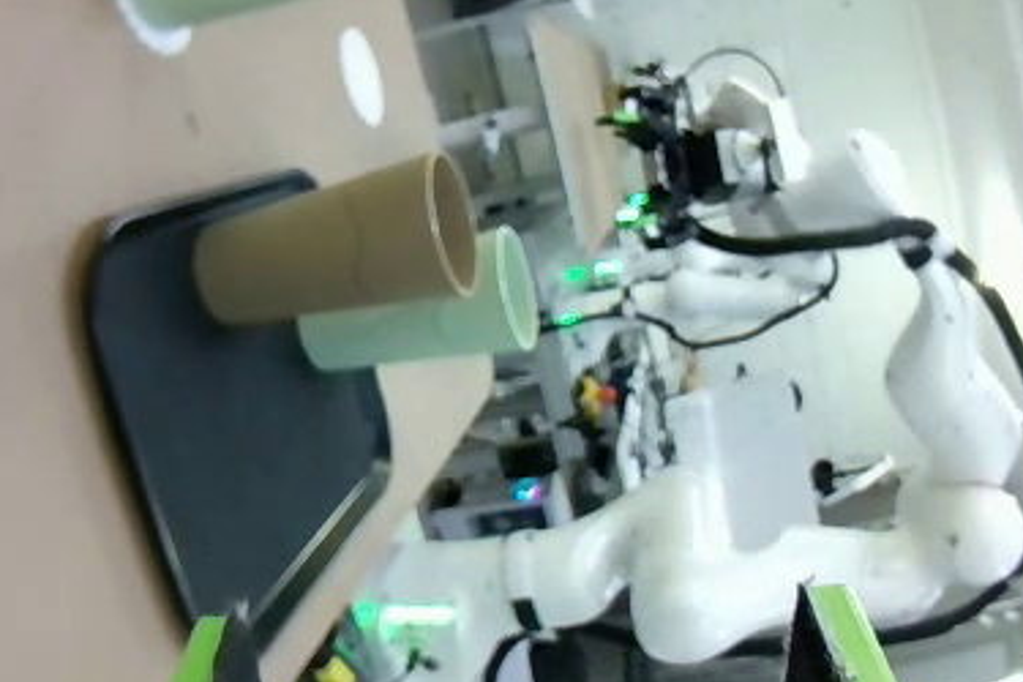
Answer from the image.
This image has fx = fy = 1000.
Moving the black tray at (x=255, y=451) which way, right or left, would make it more off-centre in the picture?
left
A crop window starts centred on the image; to bring it closer to the black tray at (x=255, y=451), should it slide left or right?
left
